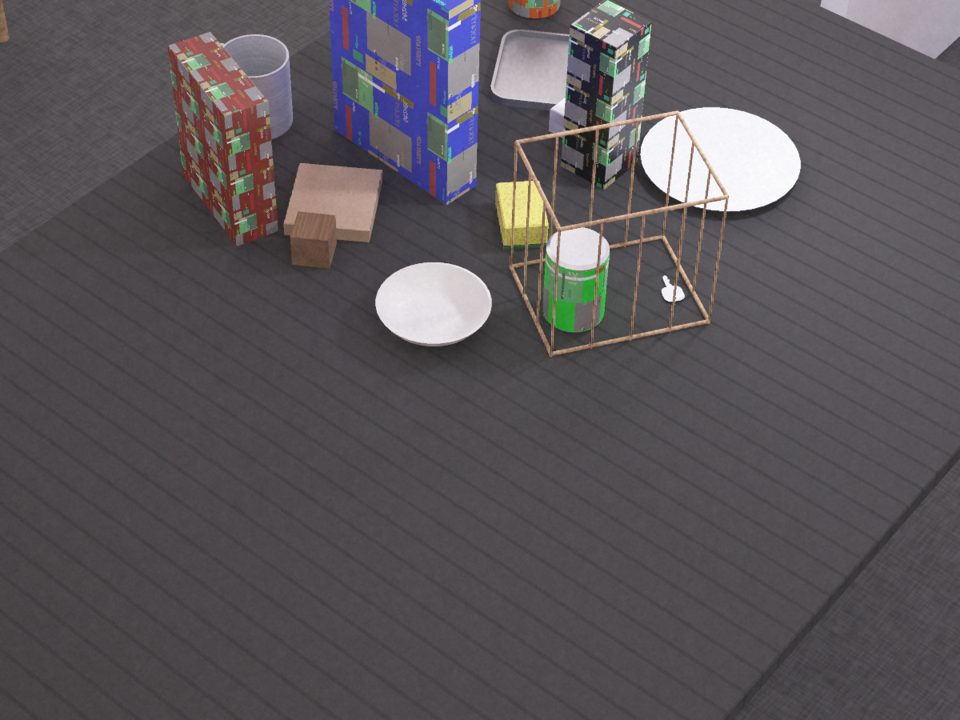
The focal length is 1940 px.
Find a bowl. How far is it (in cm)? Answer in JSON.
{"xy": [434, 303], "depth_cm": 234.5}
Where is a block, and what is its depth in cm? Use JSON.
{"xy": [314, 239], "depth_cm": 235.7}
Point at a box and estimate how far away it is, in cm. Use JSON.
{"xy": [605, 90], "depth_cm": 239.3}
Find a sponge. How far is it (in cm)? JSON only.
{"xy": [520, 215], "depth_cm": 240.6}
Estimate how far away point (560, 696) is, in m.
1.962
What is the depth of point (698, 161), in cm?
253.8
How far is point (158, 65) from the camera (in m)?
3.934
